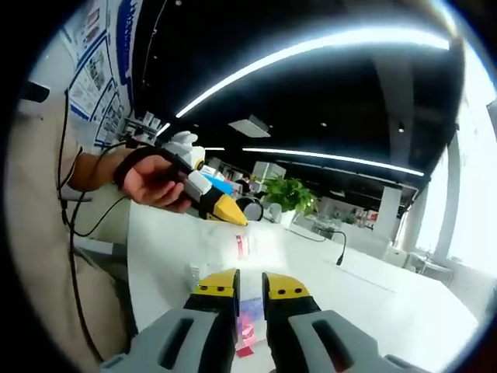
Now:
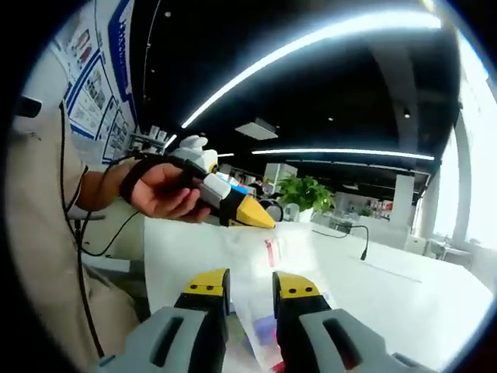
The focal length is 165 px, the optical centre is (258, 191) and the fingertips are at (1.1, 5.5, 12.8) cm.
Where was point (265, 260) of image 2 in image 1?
[235, 254]
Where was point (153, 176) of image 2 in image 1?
[144, 166]
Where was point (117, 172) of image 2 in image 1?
[111, 159]
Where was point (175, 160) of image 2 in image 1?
[166, 153]
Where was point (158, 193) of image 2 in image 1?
[147, 182]
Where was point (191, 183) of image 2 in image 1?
[177, 176]
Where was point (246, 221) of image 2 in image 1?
[221, 217]
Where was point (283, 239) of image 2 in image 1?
[254, 237]
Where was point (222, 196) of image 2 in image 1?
[203, 192]
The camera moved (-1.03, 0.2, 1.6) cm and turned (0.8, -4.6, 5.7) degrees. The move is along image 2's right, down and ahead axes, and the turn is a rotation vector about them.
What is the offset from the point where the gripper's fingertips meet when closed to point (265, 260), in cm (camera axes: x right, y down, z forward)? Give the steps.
Match in image 1: (235, 254)
Lens distortion: small
Without the rotation = (235, 254) rotated by (-0.8, 4.6, -5.7) degrees = (255, 258)
Shift in x = 255 - 265 = -10 px
Pixels from centre = 255 - 258 = -3 px
Depth = (focal length × move right - pixels from centre × move ahead) / shift = (165 × (-1.03) - (-3) × 1.6) / (-10) = (-169.95 - (-4.8)) / (-10) = -165.15 / (-10) = 16.5 cm
Right of the camera ≈ 0.8 cm
Down from the camera ≈ 7.4 cm
Offset = (right, down, depth) - fingertips = (0.8, 7.4, 16.5) - (1.1, 5.5, 12.8) = (-0.3, 1.9, 3.7) cm
Is that point where the fingertips would close? no
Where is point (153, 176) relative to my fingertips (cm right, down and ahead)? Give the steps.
Match in image 1: (144, 166)
Lens distortion: too large to triangulate
Depth ≈ 18.6 cm
Right of the camera ≈ -13.9 cm
Down from the camera ≈ -2.1 cm
Offset = (right, down, depth) - fingertips = (-13.9, -2.1, 18.6) - (1.1, 5.5, 12.8) = (-15.0, -7.6, 5.8) cm
Is that point where the fingertips would close? no
